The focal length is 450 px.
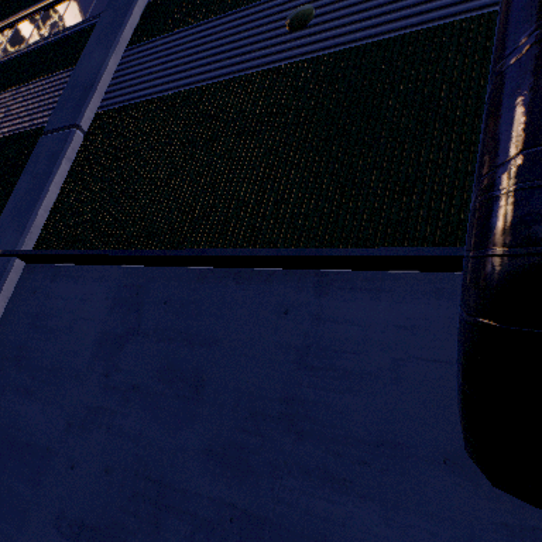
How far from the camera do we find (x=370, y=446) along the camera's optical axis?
348 cm

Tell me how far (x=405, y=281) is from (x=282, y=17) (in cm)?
463

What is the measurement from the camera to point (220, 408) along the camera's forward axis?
4122 millimetres

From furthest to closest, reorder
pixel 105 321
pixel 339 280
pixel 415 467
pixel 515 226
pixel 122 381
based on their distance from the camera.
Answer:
pixel 105 321
pixel 122 381
pixel 339 280
pixel 415 467
pixel 515 226

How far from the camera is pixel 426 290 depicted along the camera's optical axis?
396 cm

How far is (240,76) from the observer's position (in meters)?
6.55

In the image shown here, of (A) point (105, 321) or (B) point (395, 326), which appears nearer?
(B) point (395, 326)

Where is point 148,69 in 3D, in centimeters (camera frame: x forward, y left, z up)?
(778, 209, 332)

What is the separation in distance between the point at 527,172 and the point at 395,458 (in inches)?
82.7

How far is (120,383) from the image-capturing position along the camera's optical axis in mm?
4746

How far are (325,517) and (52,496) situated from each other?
2967mm

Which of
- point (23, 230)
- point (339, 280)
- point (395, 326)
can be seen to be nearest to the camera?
point (395, 326)

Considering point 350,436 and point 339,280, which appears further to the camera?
point 339,280

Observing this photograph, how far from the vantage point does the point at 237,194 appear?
5.44 metres

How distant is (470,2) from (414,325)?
12.2 ft

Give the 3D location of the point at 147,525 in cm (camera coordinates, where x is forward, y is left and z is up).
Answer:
(380, 113, -234)

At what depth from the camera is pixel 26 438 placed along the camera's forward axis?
4.90 m

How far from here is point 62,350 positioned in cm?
537

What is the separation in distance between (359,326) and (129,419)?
99.2 inches

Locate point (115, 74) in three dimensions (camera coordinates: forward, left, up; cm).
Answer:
(825, 284, 349)

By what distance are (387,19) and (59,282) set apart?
17.3ft

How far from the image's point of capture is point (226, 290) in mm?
4801

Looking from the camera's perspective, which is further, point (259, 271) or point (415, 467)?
point (259, 271)
